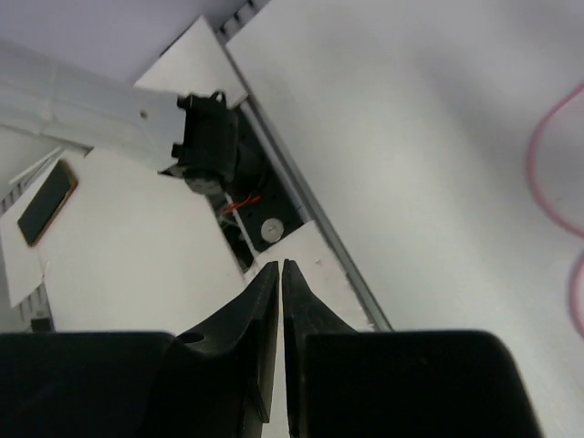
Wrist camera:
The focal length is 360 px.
<question>Pick the farther one: pixel x=411, y=211 or pixel x=174, y=125.</question>
<answer>pixel x=411, y=211</answer>
<question>Depth difference? pixel x=317, y=109 vs. pixel x=391, y=280. Report lengths in centimeters. Roughly is fine.</question>
<answer>7 centimetres</answer>
<question>Could you work out the distance between pixel x=411, y=211 and pixel x=391, y=280 (centimeters)? Roughly is fine.</question>
<answer>7 centimetres</answer>
